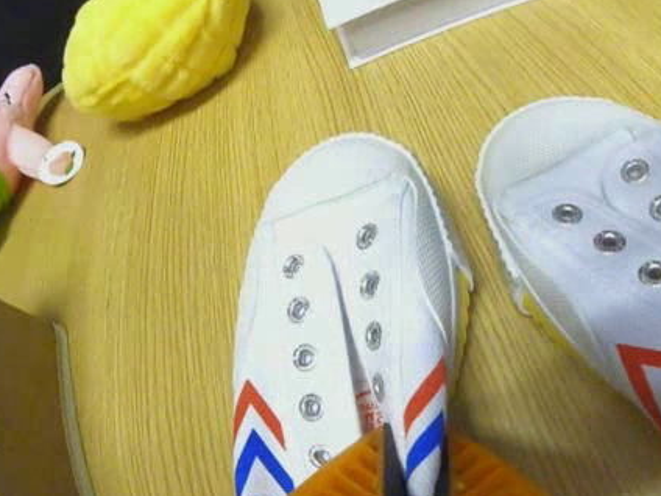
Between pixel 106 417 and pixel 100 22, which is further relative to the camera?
pixel 100 22

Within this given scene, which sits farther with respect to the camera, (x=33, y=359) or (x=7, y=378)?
(x=33, y=359)

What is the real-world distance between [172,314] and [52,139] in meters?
0.377

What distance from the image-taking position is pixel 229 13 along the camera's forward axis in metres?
0.331

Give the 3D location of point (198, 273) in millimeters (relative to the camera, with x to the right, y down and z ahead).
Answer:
(-70, 16, 263)

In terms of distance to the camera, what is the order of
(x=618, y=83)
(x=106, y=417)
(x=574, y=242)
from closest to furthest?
(x=574, y=242) → (x=618, y=83) → (x=106, y=417)

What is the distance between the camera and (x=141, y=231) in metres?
0.311

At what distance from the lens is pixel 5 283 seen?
38.6cm

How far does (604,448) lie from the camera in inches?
5.25

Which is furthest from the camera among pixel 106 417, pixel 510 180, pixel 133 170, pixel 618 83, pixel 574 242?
pixel 133 170

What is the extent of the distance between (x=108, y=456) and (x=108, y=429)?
17 mm

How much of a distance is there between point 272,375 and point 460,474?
0.073 metres

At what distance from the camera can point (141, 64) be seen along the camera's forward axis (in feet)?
1.023

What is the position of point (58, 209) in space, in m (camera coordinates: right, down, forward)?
(-0.235, -0.034, 0.394)

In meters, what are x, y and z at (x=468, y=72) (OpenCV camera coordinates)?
(0.072, -0.109, 0.254)

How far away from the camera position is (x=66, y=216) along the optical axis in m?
0.380

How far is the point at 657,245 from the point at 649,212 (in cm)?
1.3

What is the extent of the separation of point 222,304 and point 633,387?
18.5cm

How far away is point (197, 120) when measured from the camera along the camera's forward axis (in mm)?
353

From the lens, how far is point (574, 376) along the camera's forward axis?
15.2cm

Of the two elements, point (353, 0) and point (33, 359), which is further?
point (353, 0)

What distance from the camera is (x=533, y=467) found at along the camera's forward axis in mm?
142

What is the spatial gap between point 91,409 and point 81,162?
26.4 cm
